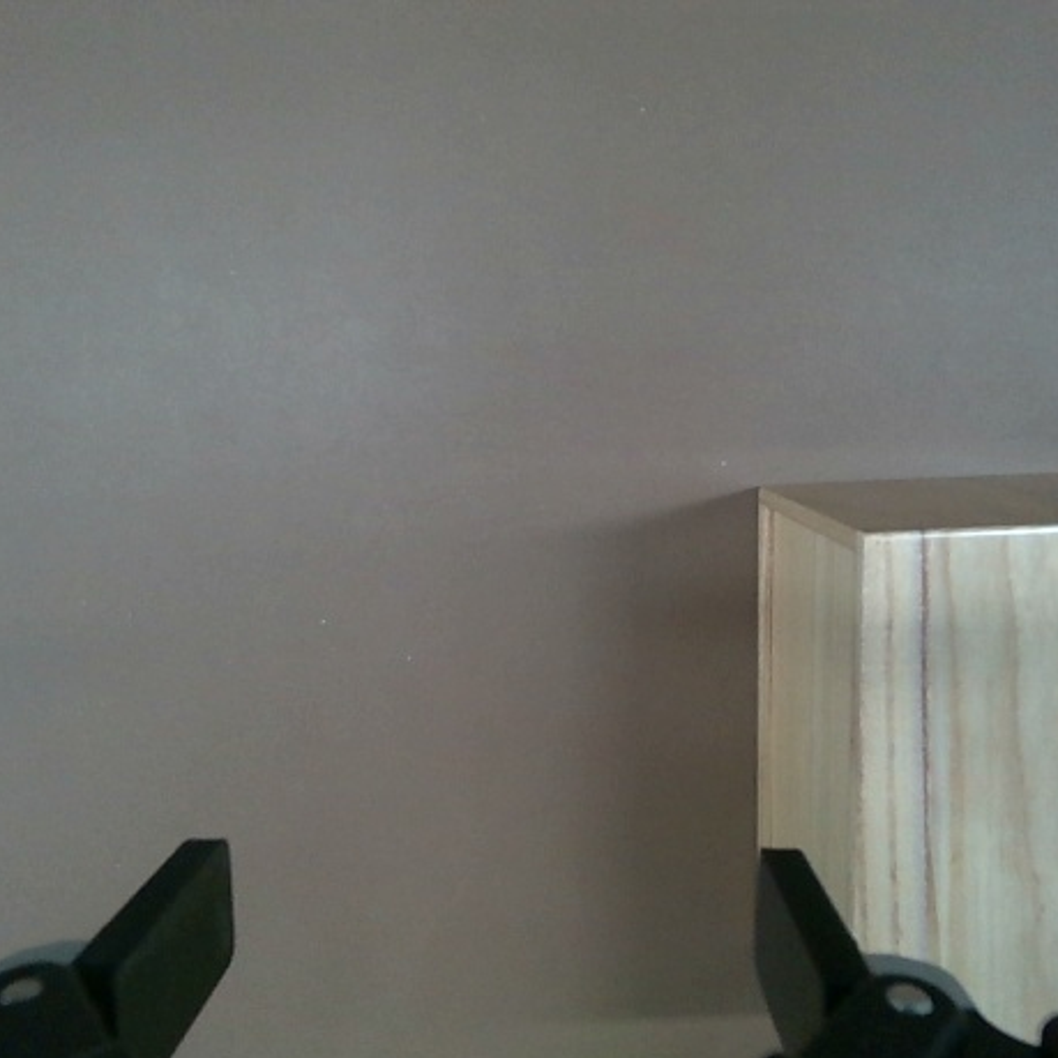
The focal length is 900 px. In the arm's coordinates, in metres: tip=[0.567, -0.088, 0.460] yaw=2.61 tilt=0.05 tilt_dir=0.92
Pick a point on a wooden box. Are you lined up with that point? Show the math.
Wooden box: at (1022, 669)
Where the gripper would land: (541, 559)
Error right in the image ~ 0.233 m
Error up in the image ~ -0.030 m
Image right, in the arm's axes = (cos(yaw), sin(yaw)) = (cos(2.61), sin(2.61)) = (-0.862, 0.507)
Image up, in the arm's axes = (-sin(yaw), cos(yaw)) = (-0.507, -0.862)
Move = error right * image right + error up * image up = 0.233 * (-0.862, 0.507) + (-0.030) * (-0.507, -0.862) = (-0.186, 0.144) m
Target = tip + move = (0.567, -0.088) + (-0.186, 0.144) = (0.381, 0.056) m
Length of the move = sqrt((-0.186)**2 + 0.144**2) = 0.235 m
Lined up (within 0.02 m)? 0.235 >= 0.02, so no
